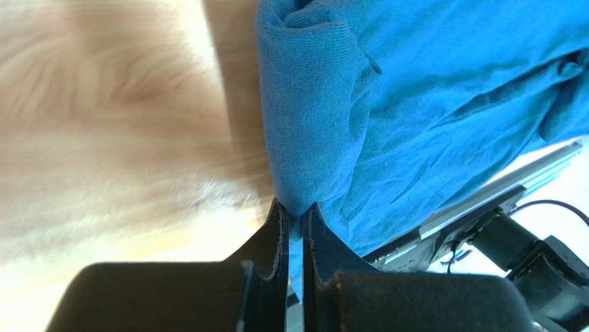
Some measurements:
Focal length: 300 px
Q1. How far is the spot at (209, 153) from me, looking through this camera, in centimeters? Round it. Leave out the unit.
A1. 12

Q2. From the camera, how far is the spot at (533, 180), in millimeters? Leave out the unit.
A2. 490

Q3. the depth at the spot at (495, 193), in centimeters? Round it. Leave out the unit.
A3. 41

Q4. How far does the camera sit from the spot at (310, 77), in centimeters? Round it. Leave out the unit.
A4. 11

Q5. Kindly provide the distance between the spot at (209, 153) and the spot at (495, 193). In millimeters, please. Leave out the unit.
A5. 421

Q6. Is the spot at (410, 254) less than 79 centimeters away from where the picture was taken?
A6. yes

